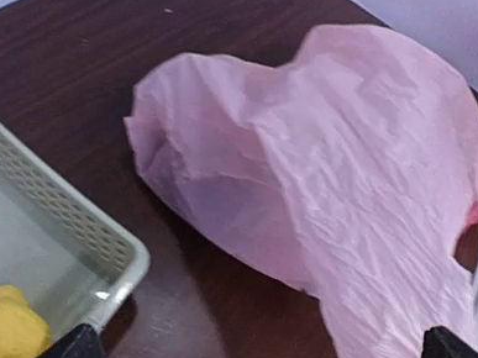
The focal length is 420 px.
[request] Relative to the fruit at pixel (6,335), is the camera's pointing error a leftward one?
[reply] No
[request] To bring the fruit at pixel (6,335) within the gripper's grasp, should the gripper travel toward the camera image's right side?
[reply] No
